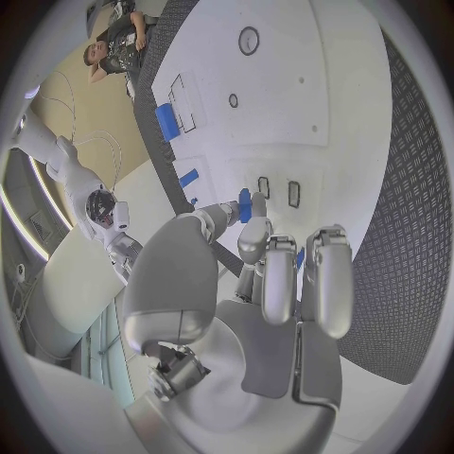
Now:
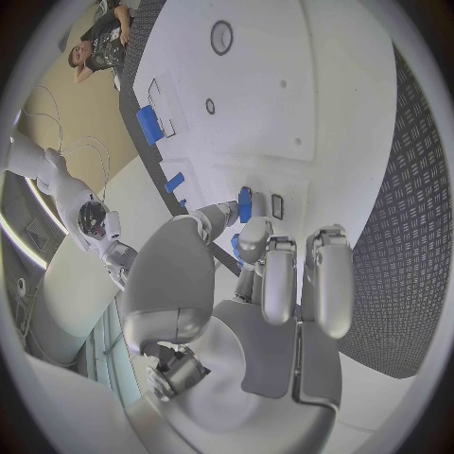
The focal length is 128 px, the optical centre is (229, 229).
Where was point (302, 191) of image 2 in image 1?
[317, 177]
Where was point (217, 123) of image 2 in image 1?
[238, 116]
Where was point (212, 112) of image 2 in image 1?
[235, 105]
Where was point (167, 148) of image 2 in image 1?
[183, 145]
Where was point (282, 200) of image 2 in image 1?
[299, 187]
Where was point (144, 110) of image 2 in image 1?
[162, 107]
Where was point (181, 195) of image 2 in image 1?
[191, 192]
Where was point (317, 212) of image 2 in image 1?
[331, 197]
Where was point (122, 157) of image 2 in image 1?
[131, 160]
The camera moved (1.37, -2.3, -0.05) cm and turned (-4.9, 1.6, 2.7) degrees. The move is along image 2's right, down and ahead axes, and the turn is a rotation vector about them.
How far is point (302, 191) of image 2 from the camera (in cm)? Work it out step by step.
Match in image 1: (317, 177)
Lens distortion: too large to triangulate
Depth by eye: about 8.9 cm
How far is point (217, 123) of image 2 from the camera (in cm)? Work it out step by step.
Match in image 1: (238, 116)
Lens distortion: too large to triangulate
Depth by eye: about 10.4 cm
